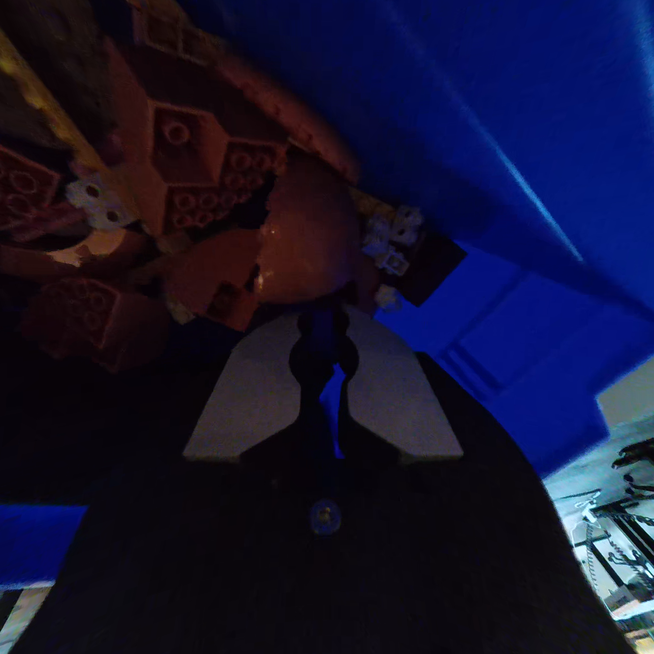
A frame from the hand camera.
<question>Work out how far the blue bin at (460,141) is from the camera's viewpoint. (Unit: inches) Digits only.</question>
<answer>2.2</answer>
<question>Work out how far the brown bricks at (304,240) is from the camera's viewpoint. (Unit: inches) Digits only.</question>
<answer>3.8</answer>
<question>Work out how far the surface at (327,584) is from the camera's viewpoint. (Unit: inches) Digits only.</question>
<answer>1.6</answer>
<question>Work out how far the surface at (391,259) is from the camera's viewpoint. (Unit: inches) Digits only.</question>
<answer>5.1</answer>
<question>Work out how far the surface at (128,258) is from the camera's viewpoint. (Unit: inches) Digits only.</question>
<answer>4.3</answer>
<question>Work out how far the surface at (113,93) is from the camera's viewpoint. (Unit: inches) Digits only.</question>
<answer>3.1</answer>
